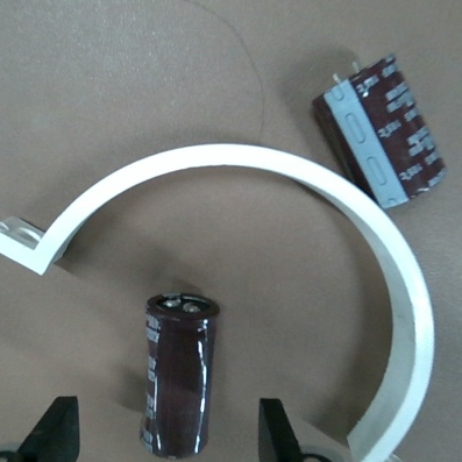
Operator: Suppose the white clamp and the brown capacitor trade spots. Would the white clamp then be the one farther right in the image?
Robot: No
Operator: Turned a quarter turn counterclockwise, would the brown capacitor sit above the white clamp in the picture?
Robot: No
